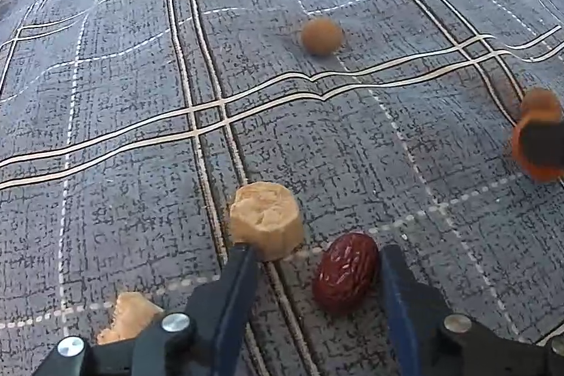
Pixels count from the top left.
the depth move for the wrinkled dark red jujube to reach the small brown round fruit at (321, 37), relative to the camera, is farther
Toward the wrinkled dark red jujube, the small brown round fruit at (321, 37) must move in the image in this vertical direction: down.
